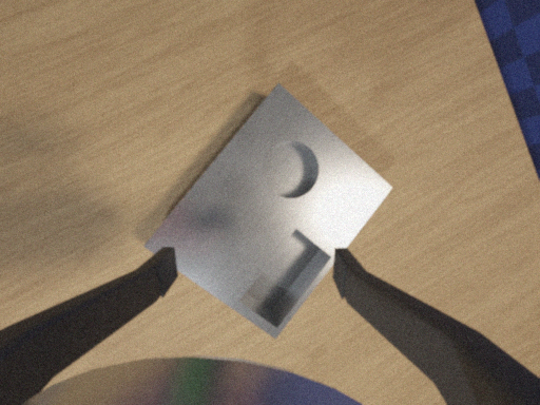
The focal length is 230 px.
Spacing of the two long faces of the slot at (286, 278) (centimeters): 4.4 cm
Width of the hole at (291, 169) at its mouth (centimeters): 5.0 cm
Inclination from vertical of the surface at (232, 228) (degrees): 90 deg
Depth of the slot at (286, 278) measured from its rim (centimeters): 3.0 cm
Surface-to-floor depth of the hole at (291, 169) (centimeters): 1.8 cm
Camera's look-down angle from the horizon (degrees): 81 deg
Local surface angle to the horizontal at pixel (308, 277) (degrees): 89 deg
